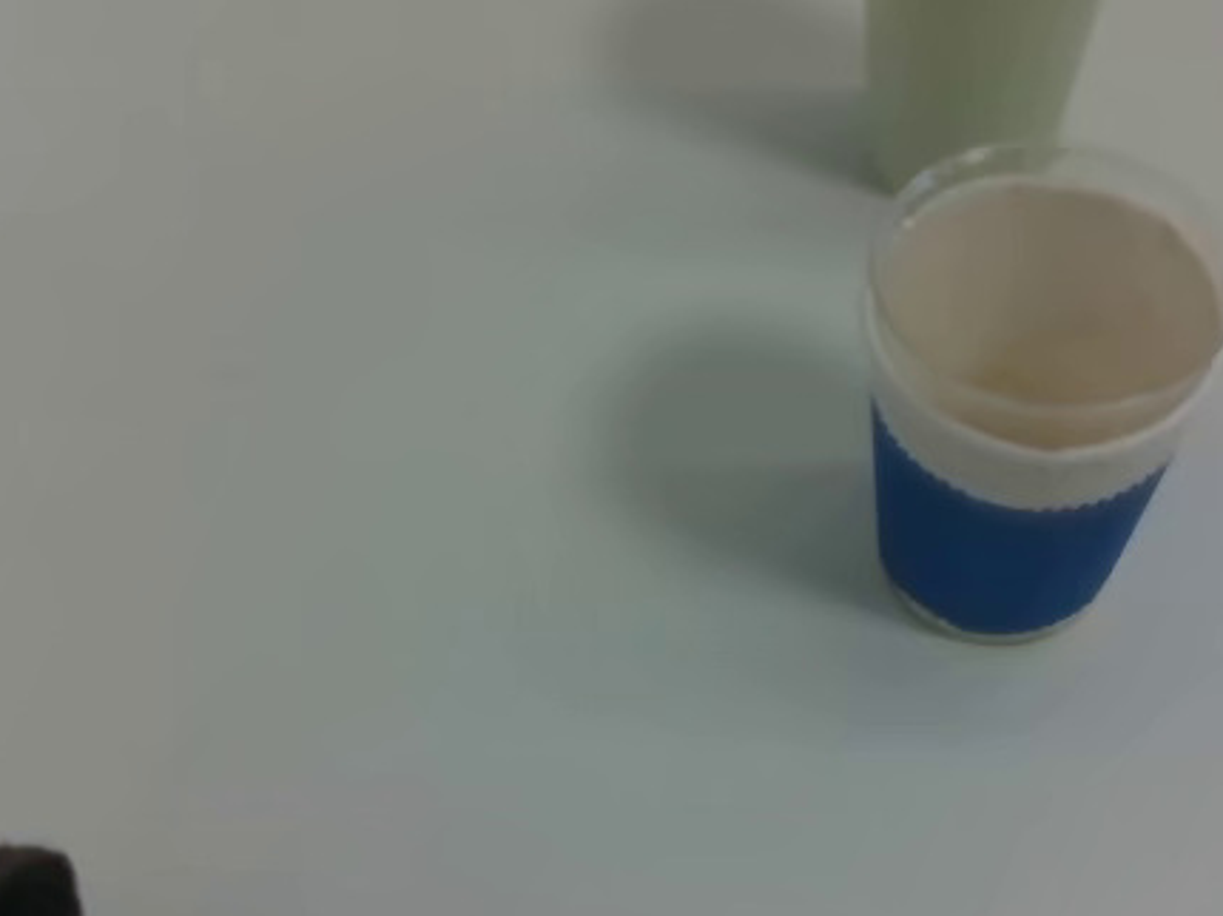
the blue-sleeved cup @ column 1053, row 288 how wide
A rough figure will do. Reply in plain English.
Around 7cm across.
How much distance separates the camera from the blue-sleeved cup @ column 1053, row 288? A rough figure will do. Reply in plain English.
It's roughly 38cm from the lens.
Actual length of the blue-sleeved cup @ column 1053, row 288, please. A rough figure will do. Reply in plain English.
Roughly 11cm at its longest.
